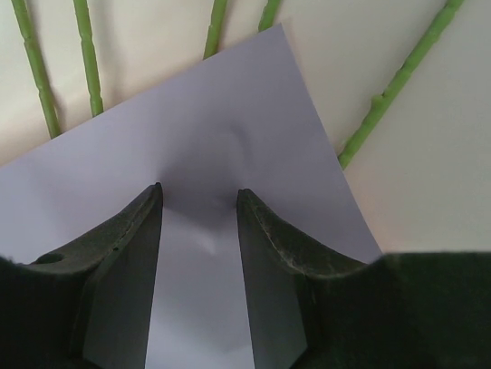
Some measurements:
fingertip distance (the green stalk seen at column 33, row 49) = 3.8 in
the paper seen at column 232, row 124 sideways correction = 0.5 in to the right
fingertips to the paper seen at column 232, row 124 along approach axis = 0.7 in
